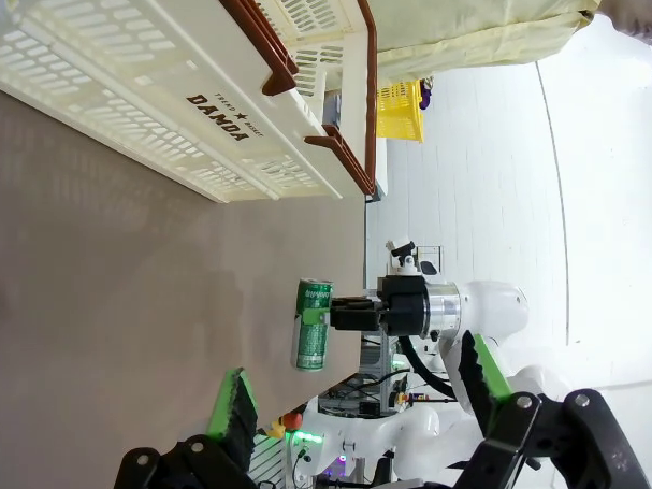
A string stretched from point x=481, y=132 to point x=524, y=172 would measure 0.70 m.
Of point x=508, y=236 and point x=22, y=389, the more remote from the camera is point x=508, y=236.
From where the picture was taken, point x=264, y=247 is about 0.61 m away.
